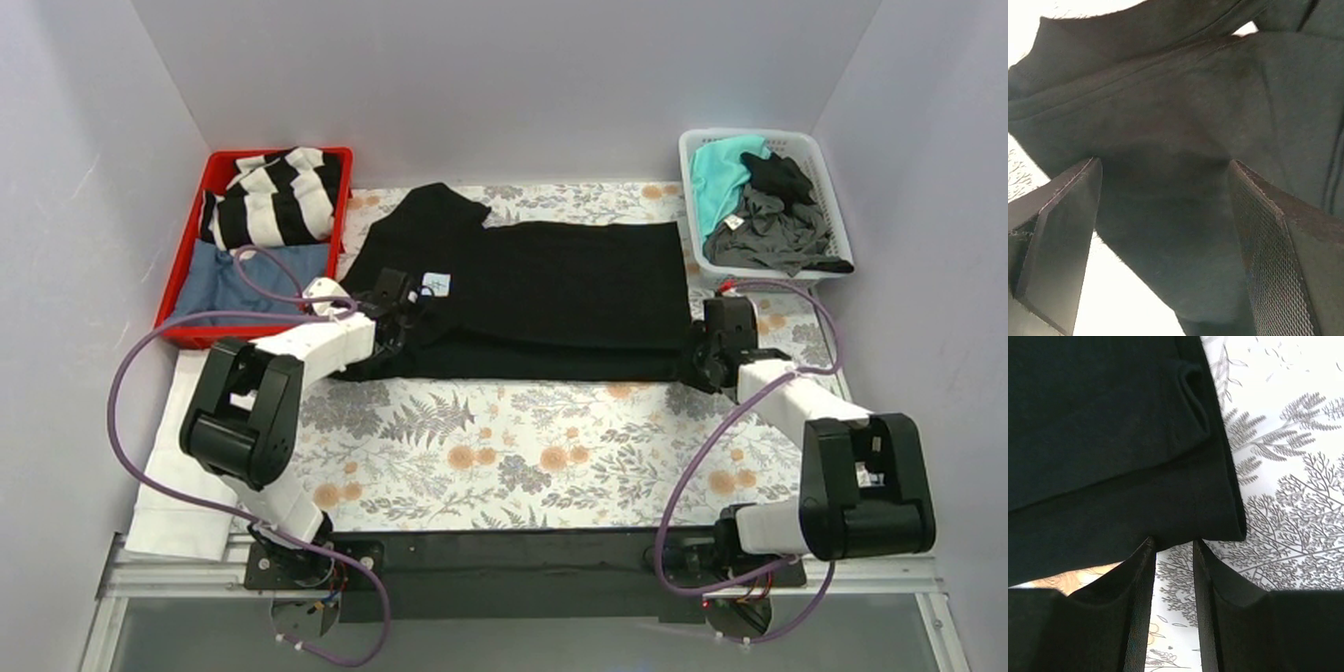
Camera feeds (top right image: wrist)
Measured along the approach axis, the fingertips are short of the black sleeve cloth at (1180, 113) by 0.021 meters.
